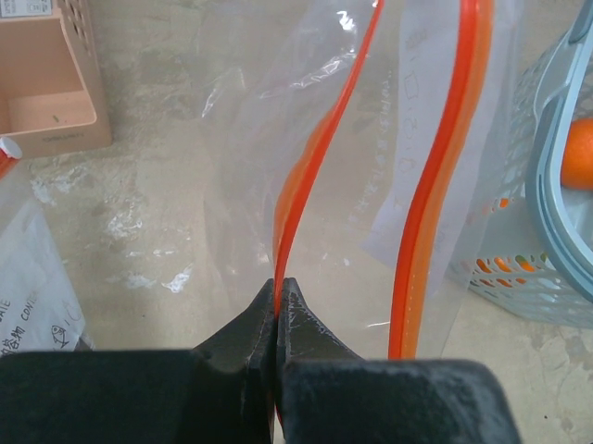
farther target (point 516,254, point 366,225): point 366,225
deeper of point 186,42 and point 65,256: point 186,42
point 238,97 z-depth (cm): 39.1
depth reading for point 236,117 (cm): 38.6
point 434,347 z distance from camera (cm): 34.5
